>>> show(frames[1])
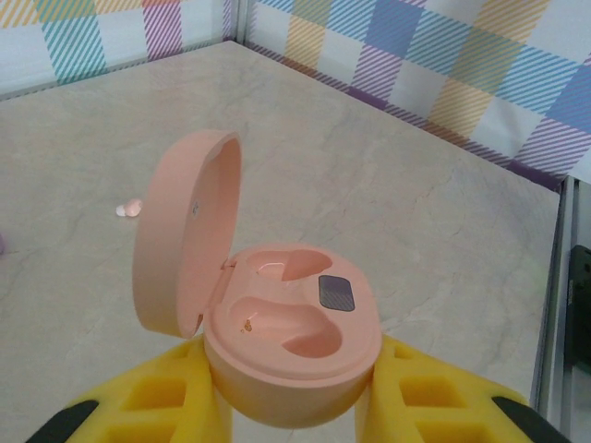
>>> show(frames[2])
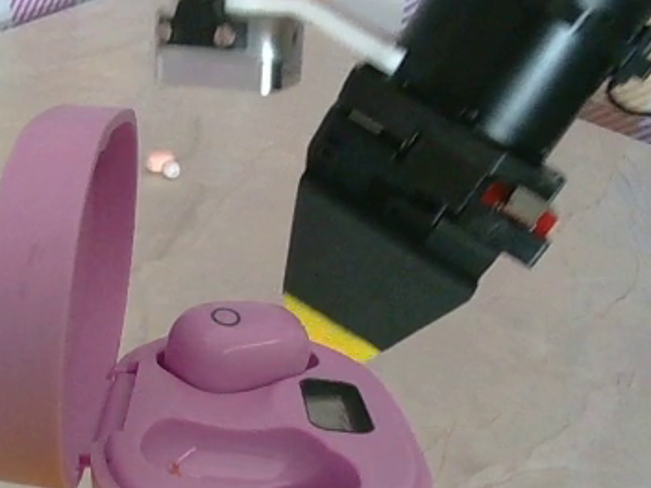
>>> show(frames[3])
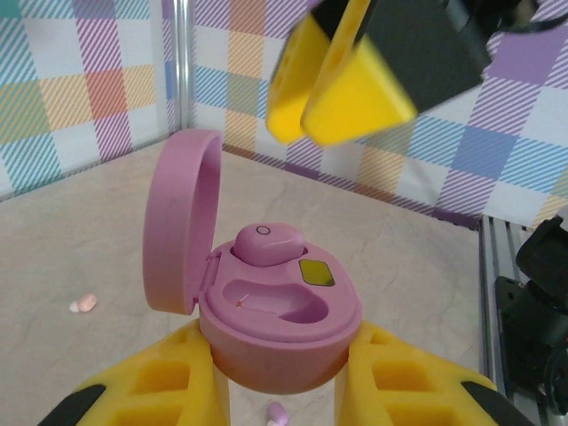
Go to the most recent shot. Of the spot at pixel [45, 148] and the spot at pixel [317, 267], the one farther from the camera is the spot at pixel [45, 148].
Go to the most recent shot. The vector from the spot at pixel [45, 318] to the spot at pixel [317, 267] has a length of 40 cm.
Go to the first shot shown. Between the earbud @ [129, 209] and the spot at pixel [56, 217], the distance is 7 cm.
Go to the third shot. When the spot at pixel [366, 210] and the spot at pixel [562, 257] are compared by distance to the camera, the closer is the spot at pixel [562, 257].
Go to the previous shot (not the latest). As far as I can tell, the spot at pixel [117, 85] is 62 cm from the camera.
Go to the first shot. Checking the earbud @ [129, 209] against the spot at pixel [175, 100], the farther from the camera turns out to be the spot at pixel [175, 100].
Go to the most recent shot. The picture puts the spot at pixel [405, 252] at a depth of 56 cm.
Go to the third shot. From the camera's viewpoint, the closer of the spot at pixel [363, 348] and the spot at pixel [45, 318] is the spot at pixel [363, 348].
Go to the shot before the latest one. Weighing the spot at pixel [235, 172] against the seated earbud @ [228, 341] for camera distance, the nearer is the seated earbud @ [228, 341].
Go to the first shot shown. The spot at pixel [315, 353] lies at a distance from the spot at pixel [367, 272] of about 32 cm.
